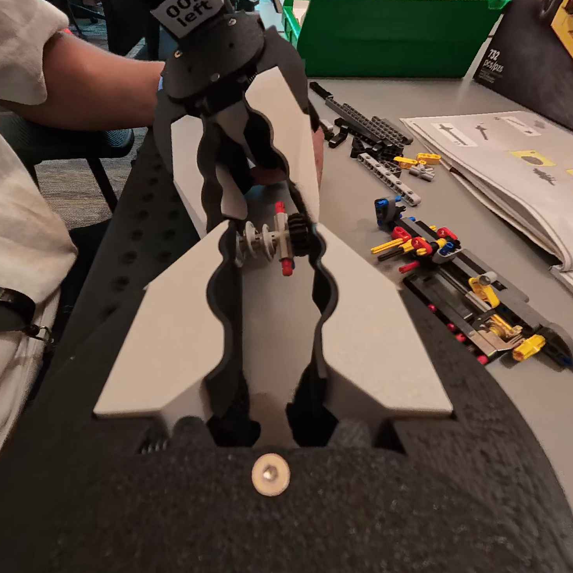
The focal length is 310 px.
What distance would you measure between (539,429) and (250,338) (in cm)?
16.4

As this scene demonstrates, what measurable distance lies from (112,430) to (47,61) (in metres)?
0.36

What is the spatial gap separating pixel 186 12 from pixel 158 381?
0.22m

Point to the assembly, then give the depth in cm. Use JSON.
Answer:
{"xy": [281, 236], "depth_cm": 14.8}

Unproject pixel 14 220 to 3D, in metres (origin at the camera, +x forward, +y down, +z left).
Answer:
(0.205, -0.046, 0.186)

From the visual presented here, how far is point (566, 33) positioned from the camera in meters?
0.37

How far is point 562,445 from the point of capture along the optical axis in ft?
0.58

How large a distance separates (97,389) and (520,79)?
0.61 metres

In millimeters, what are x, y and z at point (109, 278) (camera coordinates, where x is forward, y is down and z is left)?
(193, -6, 111)

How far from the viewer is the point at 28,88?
263 mm

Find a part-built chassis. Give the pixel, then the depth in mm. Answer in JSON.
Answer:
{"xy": [470, 305], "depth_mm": 222}

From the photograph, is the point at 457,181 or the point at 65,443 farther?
the point at 457,181

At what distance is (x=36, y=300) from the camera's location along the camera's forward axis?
0.20 meters

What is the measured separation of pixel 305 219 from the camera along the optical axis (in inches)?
5.79

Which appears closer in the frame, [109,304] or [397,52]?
[109,304]

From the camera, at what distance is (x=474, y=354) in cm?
20.2

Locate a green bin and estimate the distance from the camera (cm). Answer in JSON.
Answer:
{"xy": [388, 45], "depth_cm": 43.4}

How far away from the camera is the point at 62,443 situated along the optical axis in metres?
0.06

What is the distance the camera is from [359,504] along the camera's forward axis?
0.05 m

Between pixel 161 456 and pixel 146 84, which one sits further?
pixel 146 84
